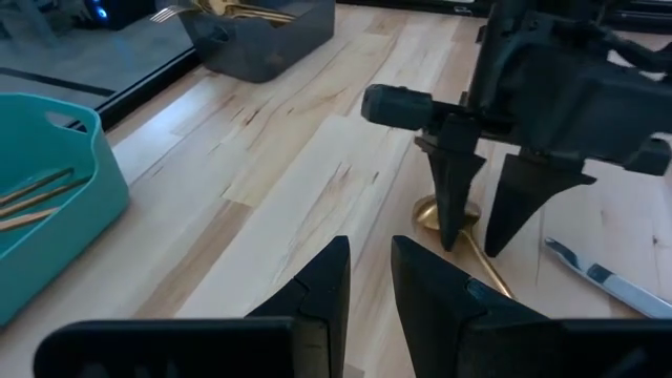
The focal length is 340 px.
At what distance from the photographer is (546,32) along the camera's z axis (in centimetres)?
17.3

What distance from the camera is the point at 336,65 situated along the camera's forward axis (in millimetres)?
453

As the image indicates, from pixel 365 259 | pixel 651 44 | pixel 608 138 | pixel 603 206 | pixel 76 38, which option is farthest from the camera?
pixel 76 38

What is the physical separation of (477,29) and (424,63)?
137mm

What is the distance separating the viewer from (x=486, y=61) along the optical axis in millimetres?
191

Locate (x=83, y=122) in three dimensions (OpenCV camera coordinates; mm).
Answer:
(-206, -56, 271)

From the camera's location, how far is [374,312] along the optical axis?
0.223m

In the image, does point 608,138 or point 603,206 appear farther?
point 603,206

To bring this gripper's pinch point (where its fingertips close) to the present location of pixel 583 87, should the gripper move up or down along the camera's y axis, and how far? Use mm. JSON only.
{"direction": "up", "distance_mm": 63}

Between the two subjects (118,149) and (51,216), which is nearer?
(51,216)

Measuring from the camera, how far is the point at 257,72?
1.377ft

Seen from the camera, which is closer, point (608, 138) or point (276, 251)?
point (608, 138)

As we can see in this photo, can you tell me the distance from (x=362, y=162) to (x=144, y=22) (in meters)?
3.278

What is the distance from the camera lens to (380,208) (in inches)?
11.13

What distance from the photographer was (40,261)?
0.758 feet

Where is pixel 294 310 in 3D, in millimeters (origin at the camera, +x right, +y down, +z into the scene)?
(-8, 21, 61)

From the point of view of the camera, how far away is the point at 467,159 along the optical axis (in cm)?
19.8

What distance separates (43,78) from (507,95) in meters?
2.976

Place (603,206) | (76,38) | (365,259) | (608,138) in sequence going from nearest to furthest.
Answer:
(608,138), (365,259), (603,206), (76,38)

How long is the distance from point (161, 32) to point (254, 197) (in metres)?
2.973

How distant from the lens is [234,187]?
309mm

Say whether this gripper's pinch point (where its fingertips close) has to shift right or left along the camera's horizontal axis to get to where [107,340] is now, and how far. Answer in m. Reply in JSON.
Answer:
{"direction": "left", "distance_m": 0.034}

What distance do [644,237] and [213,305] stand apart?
0.316 m

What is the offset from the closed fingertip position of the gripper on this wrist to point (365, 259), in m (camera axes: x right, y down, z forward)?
(0.009, 0.031, 0.141)

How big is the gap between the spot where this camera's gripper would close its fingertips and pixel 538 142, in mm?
120

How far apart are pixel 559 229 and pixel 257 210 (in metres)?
0.240

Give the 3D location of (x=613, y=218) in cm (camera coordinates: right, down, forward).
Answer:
(21.4, 2.1, 26.2)
